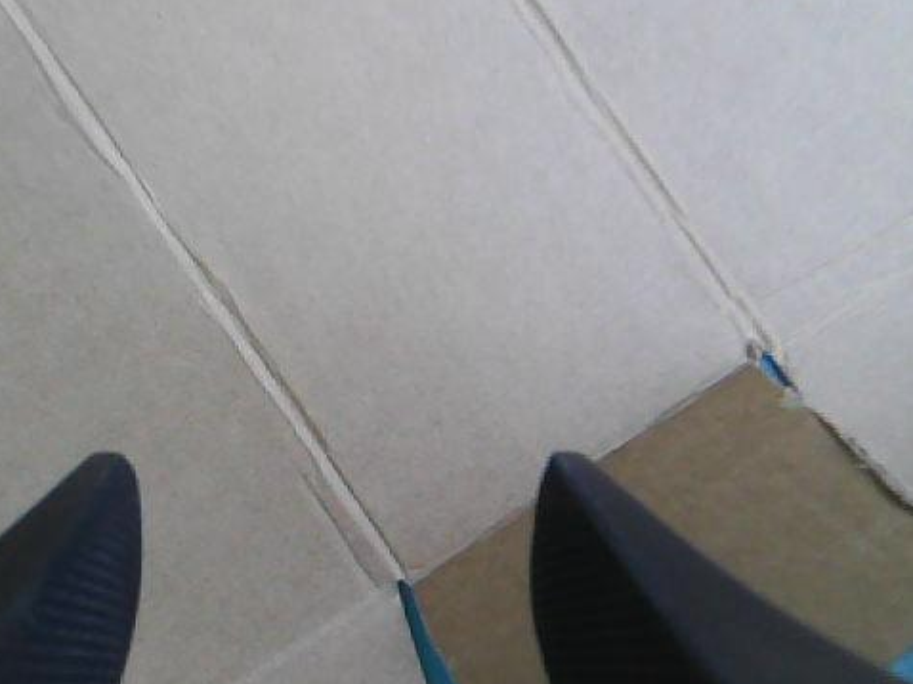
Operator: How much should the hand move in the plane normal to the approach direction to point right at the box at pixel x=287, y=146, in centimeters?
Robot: 1.0 cm to the left / 2.2 cm up.
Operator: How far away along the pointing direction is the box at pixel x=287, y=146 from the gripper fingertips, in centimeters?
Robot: 11.8 cm.
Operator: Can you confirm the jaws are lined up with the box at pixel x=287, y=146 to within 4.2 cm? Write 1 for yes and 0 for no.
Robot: 1
